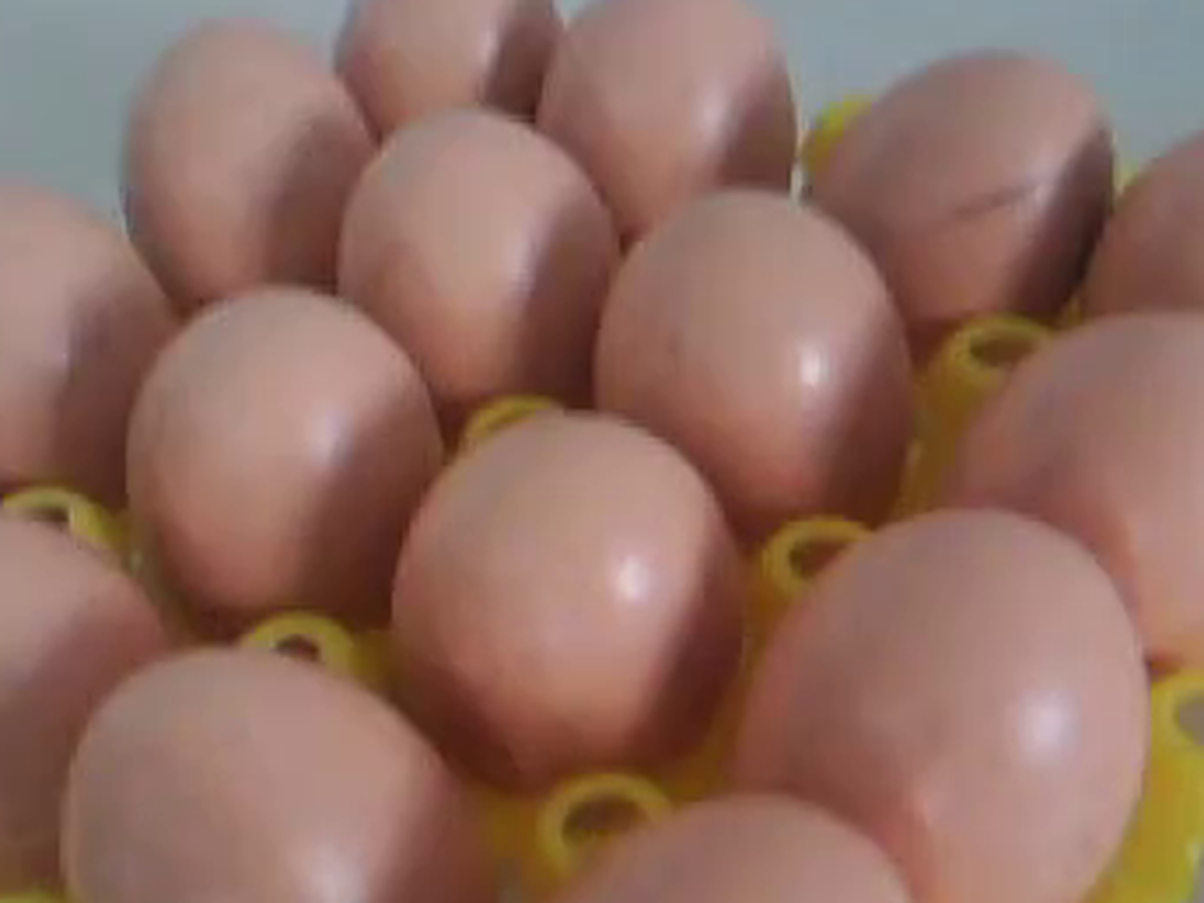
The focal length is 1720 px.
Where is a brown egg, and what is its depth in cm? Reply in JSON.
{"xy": [950, 691], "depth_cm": 16.1}
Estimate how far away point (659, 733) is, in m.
0.184
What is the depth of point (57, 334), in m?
0.225
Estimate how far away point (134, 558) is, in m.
0.212
